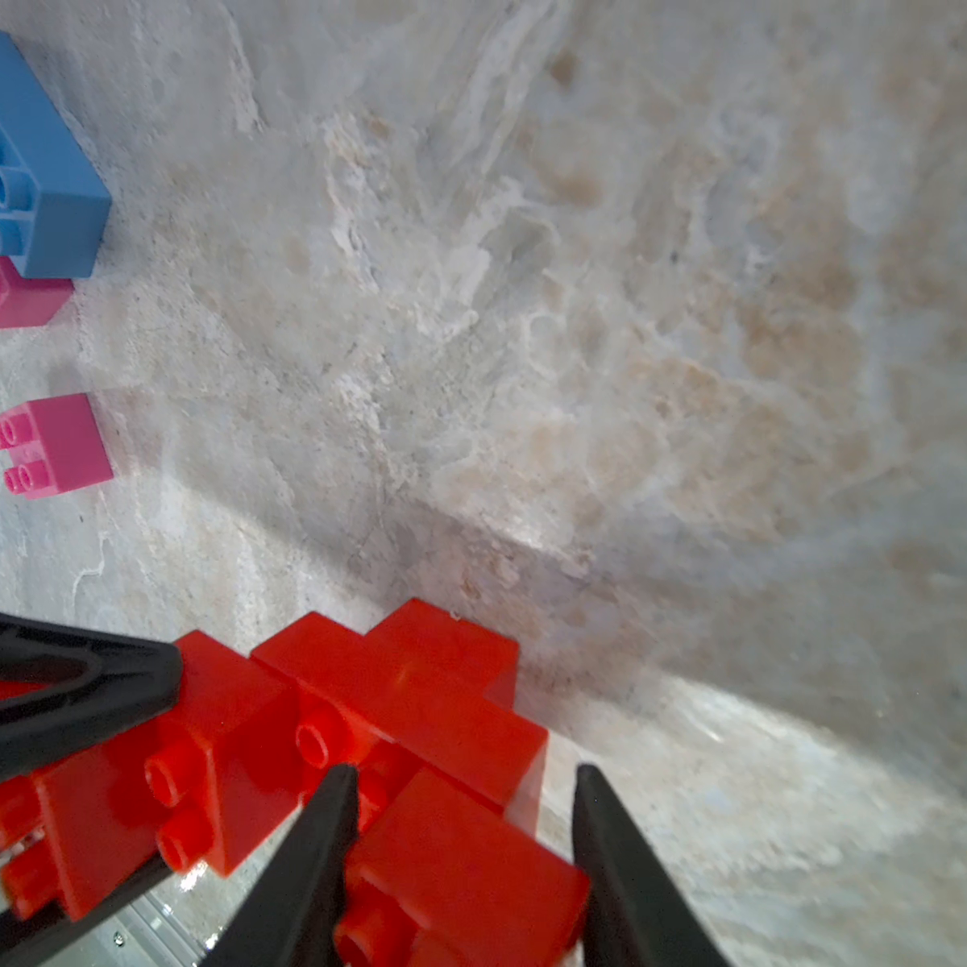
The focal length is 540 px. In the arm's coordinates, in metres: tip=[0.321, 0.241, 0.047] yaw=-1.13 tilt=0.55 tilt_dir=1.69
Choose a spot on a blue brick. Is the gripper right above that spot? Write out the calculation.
Blue brick: at (10, 151)
Going straight down, the gripper lands at: (479, 794)
Error right in the picture ≈ -0.156 m
Error up in the picture ≈ 0.113 m
Picture right, in the arm's axes = (cos(yaw), sin(yaw)) = (cos(-1.13), sin(-1.13)) = (0.427, -0.904)
Picture up, in the arm's axes = (-sin(yaw), cos(yaw)) = (0.904, 0.427)
Move = error right × picture right + error up × picture up = -0.156 × (0.427, -0.904) + 0.113 × (0.904, 0.427) = (0.036, 0.189) m
New position = tip + move = (0.321, 0.241) + (0.036, 0.189) = (0.357, 0.430) m
Length of the move = √(0.036² + 0.189²) = 0.192 m
Lined up (within 0.02 m)? 0.192 ≥ 0.02, so no
